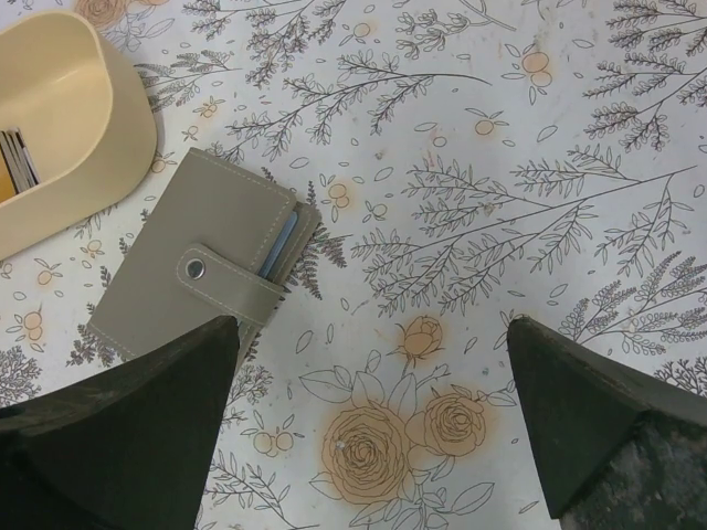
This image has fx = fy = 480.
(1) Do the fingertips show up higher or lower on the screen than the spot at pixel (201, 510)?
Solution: higher
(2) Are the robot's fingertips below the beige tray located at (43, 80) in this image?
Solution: yes
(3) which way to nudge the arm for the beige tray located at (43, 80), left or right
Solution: left
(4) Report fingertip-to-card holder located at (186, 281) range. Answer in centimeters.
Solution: 11.3 cm
